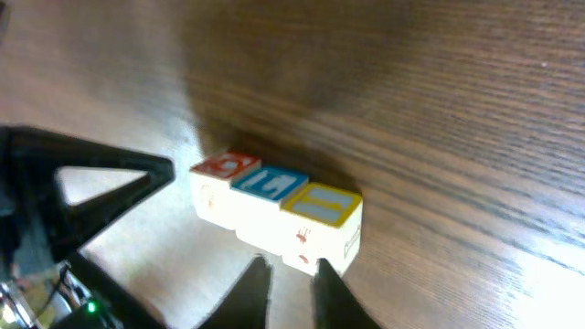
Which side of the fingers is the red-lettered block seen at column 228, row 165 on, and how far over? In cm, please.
Close to 3.4 centimetres left.
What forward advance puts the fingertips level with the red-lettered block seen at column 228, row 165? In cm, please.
About 7.7 centimetres.
